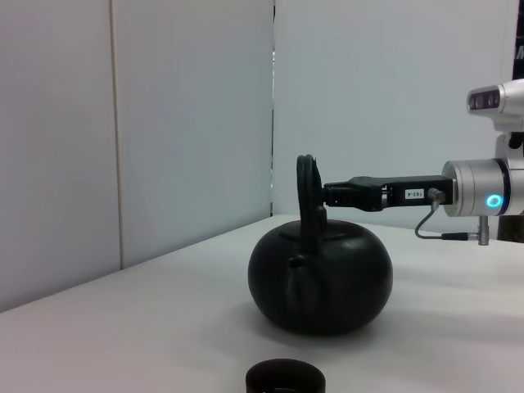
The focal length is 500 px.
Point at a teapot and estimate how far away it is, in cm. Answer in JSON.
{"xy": [320, 274], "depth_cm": 40.5}
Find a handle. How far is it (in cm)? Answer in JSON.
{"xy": [307, 184], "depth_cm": 41.5}
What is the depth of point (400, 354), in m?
0.42
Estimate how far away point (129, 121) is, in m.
0.63
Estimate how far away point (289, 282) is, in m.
0.42
